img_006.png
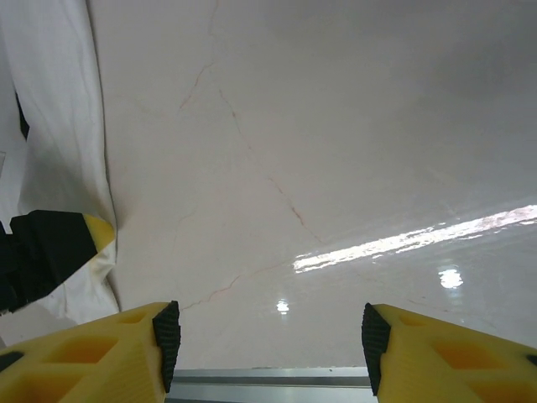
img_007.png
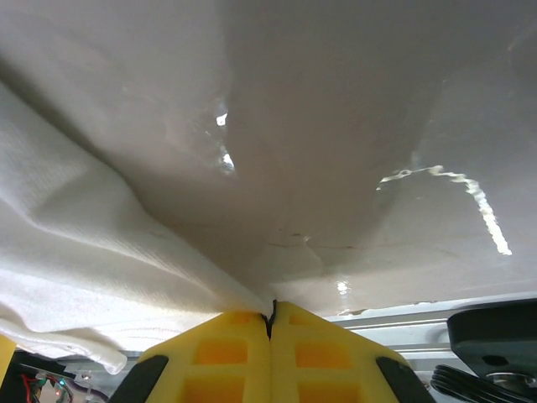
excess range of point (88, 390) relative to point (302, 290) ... 290 millimetres
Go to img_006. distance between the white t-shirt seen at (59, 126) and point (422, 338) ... 336 millimetres
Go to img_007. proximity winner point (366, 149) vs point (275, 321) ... point (366, 149)
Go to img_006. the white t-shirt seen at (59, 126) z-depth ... 300 millimetres
